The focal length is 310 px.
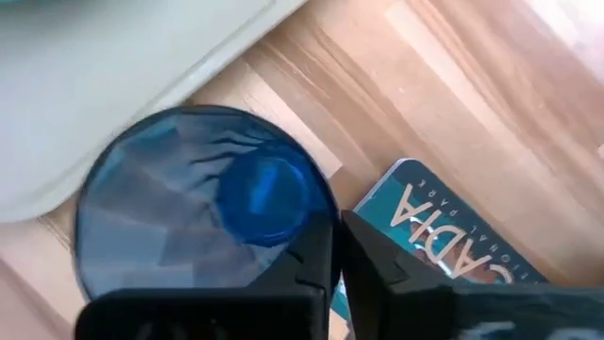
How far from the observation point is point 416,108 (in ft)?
0.682

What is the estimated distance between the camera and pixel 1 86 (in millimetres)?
208

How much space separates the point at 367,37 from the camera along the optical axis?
0.206 metres

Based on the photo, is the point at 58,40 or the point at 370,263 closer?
the point at 370,263

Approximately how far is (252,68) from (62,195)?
158 millimetres

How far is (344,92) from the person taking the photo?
207mm

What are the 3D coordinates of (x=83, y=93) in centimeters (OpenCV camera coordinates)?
(-15.1, -5.3, 20.8)

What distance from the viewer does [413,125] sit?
0.208 m

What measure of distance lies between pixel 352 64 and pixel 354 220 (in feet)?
0.466

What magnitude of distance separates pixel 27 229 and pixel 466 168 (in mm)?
307

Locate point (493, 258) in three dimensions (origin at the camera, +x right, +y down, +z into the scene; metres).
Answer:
(0.127, 0.059, 0.208)

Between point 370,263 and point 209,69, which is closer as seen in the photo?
point 370,263

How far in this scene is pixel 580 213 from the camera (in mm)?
211

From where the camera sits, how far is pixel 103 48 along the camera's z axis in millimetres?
206

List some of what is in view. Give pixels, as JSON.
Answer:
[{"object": "cup", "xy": [203, 212]}]

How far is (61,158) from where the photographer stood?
21.1 centimetres

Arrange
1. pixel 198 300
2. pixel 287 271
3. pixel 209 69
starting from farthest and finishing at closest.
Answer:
pixel 209 69 → pixel 287 271 → pixel 198 300

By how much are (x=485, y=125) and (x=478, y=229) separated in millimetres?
71
